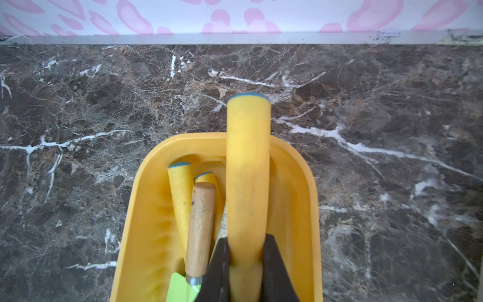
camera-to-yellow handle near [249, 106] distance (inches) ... 3.3
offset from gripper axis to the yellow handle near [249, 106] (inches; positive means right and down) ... [+0.2, -2.7]
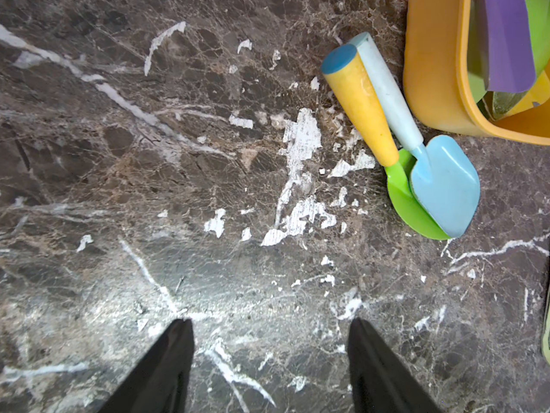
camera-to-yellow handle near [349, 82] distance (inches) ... 7.4
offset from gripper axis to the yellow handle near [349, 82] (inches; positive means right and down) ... [+2.0, -2.0]
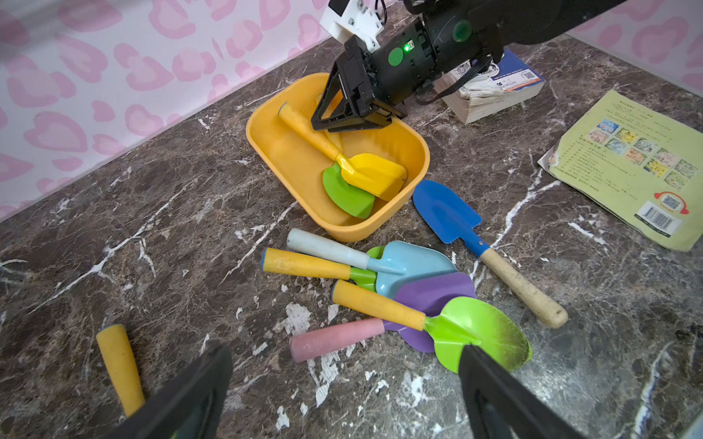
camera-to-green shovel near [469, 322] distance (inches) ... 9.6
